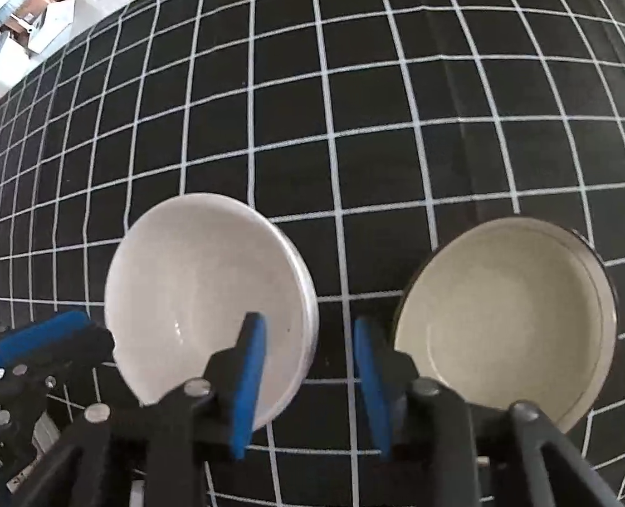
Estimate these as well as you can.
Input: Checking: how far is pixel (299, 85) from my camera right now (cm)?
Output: ~18.7 centimetres
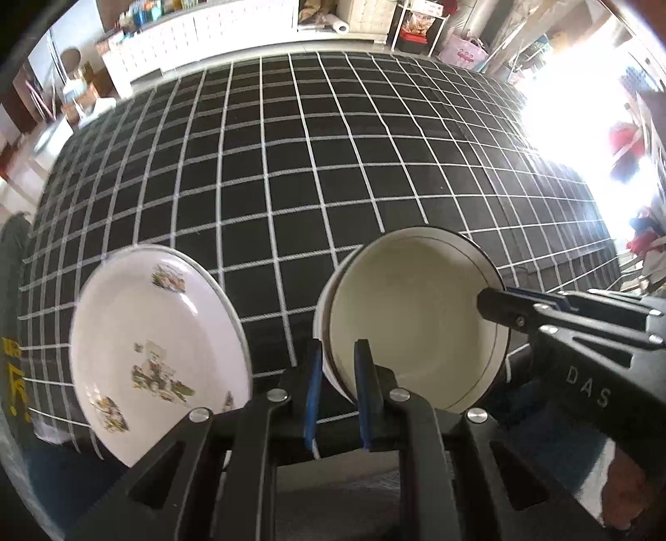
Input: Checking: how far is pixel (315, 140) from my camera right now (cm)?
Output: ~23.3 centimetres
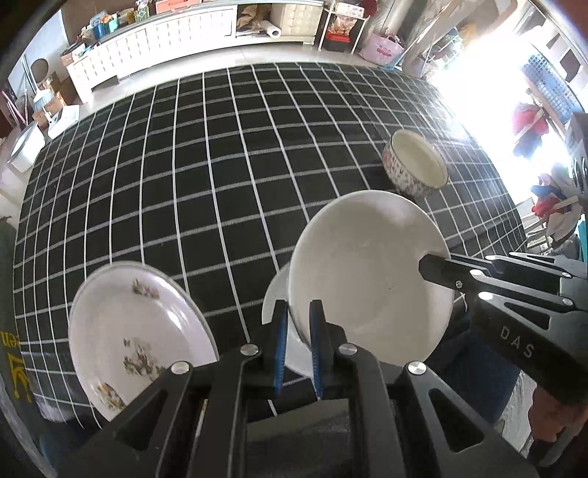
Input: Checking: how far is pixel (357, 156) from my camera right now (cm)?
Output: ~29.4 centimetres
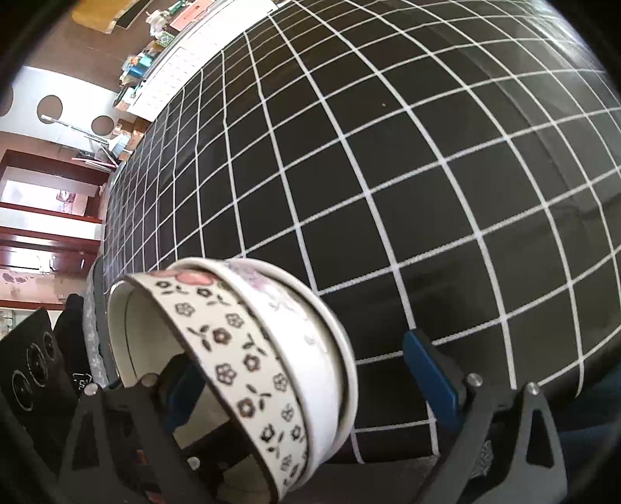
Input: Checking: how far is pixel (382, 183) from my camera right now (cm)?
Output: ~13.3 centimetres
